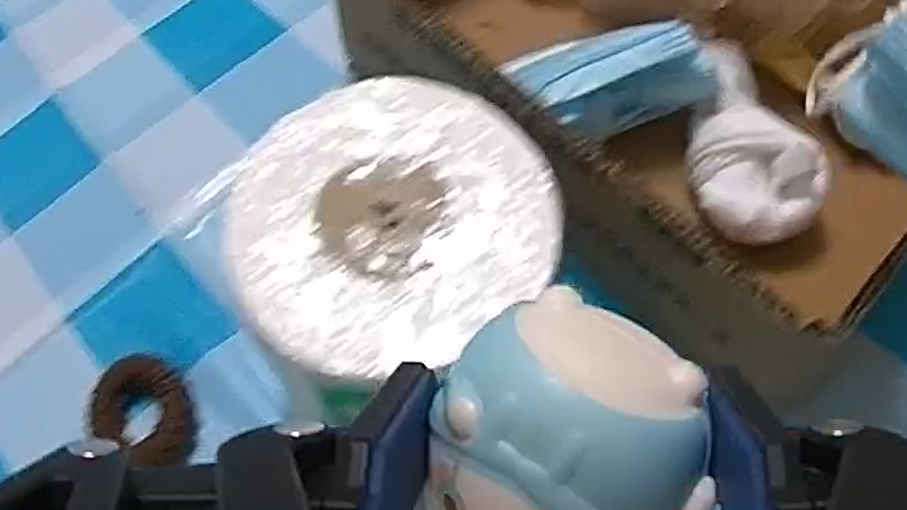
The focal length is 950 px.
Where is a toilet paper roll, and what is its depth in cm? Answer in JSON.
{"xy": [395, 210], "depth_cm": 26.7}
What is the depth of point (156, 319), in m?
0.348
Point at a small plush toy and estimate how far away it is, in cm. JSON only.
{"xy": [571, 422], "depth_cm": 12.9}
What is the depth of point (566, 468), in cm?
12.8
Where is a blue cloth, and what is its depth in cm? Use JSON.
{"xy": [23, 80], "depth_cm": 41.6}
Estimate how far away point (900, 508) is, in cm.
8.4
